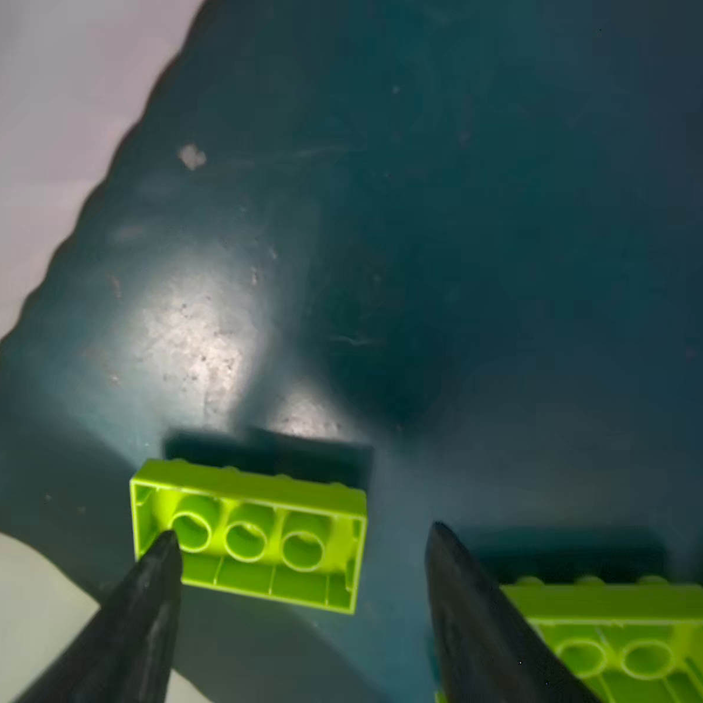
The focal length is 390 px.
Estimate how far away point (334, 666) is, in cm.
13.5
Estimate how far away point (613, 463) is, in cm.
10.2
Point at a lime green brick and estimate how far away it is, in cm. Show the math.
Pixel: (270, 533)
Edge pixels: (235, 593), (253, 474)
Size in the image = √((253 - 235)² + (593 - 474)²) = 120 px
Actual size ≈ 3.2 cm
Depth = focal length · actual size / size in the image = 390 · 3.2 / 120 = 10.4 cm
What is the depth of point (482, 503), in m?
0.110
